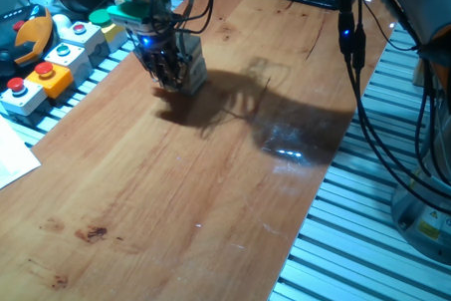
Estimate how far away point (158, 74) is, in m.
1.036
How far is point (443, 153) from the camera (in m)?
0.686
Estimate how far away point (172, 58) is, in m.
0.968
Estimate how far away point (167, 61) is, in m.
0.980
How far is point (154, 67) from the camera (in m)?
1.009
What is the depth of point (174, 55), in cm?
96.3
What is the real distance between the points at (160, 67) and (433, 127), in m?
0.605
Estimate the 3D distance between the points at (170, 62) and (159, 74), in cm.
6.8
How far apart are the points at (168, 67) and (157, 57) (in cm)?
3.2
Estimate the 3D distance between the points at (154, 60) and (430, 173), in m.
0.604
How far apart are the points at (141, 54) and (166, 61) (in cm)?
7.1
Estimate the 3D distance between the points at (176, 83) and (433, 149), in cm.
57.5
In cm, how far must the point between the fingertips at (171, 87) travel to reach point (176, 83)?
3.6
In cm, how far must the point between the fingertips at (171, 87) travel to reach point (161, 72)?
4.3
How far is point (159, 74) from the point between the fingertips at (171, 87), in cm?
4.4
